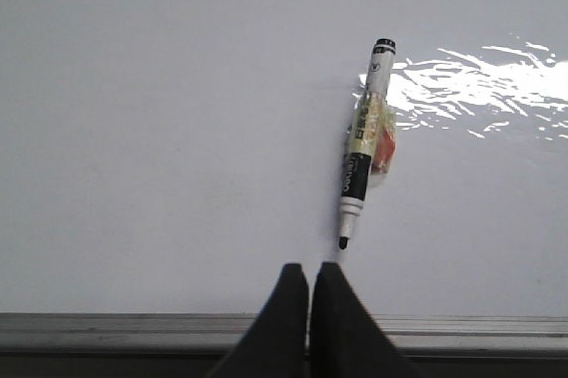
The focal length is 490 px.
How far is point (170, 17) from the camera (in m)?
0.359
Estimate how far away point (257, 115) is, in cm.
33.0
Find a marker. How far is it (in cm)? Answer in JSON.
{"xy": [365, 126], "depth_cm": 29.8}
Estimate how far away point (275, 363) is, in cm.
7.3
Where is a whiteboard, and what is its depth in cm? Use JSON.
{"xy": [175, 78], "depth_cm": 34.0}
